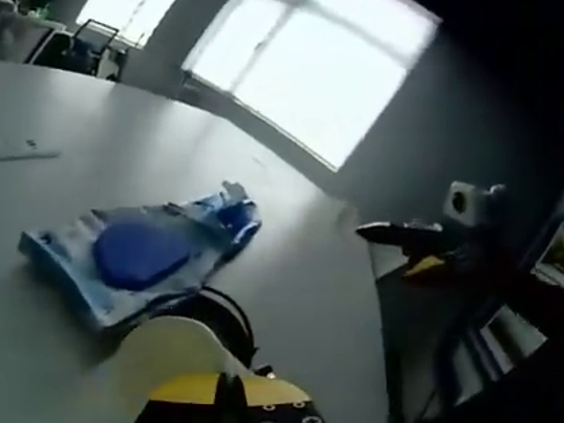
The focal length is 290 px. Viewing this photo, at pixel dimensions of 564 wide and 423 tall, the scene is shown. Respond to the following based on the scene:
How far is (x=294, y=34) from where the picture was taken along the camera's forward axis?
2.233m

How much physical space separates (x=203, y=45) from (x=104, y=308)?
2.990m

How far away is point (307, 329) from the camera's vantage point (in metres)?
0.330

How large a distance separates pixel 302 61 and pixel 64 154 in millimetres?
2363

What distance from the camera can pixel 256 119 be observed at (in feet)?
8.078

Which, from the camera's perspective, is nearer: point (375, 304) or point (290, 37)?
point (375, 304)

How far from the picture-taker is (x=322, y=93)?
2.257 metres

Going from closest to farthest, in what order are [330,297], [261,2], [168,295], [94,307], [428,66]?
1. [94,307]
2. [168,295]
3. [330,297]
4. [428,66]
5. [261,2]

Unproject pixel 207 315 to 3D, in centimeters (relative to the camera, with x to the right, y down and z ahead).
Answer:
(-6.9, 9.7, 25.0)

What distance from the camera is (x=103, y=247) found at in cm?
21.1

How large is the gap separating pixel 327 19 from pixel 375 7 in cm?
45.3

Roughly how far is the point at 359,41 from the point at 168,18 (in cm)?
205.8

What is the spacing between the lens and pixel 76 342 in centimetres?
14.6

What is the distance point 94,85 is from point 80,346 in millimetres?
762

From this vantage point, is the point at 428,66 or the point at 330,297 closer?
the point at 330,297

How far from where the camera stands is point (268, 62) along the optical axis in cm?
236.8

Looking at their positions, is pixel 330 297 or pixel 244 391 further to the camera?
pixel 330 297

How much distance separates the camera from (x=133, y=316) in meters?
0.177

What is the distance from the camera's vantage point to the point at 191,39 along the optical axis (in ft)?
8.246

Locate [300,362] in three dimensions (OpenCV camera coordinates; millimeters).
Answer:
(24, 158, 273)

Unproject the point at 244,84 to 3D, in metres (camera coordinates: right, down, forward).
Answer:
(-0.321, -1.191, 2.479)

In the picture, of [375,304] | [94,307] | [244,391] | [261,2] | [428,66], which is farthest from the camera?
[261,2]

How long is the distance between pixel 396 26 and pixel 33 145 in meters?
2.586
